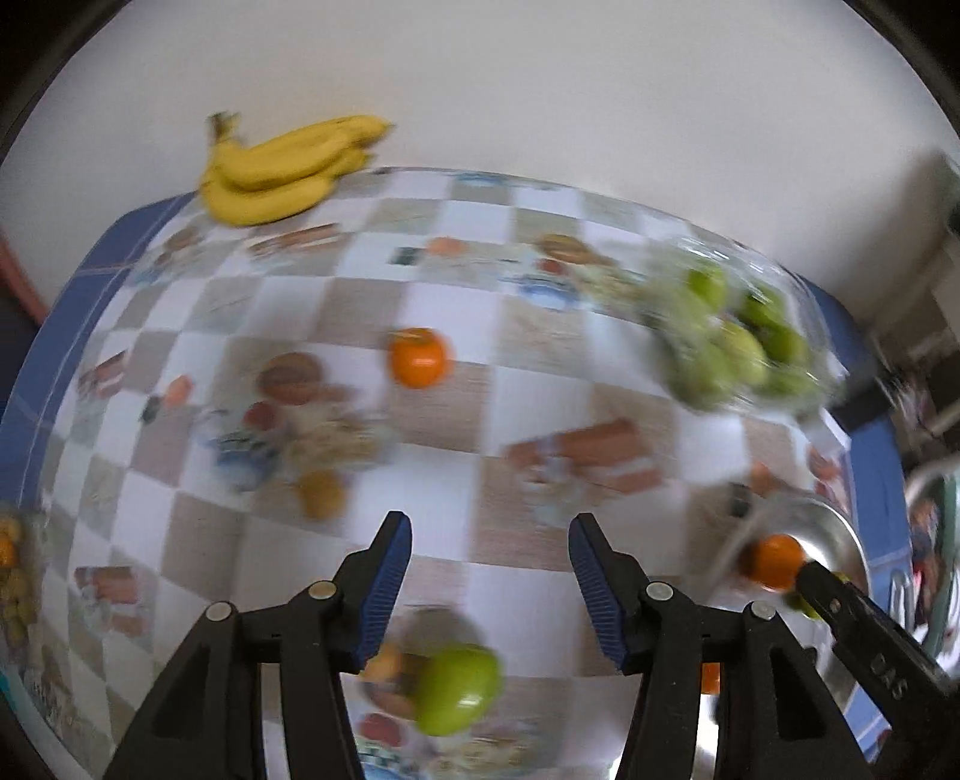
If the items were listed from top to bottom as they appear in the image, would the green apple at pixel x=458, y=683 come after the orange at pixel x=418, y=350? yes
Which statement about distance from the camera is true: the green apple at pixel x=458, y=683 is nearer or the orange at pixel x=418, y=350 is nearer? the green apple is nearer
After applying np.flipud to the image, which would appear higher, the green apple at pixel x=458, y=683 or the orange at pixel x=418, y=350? the green apple
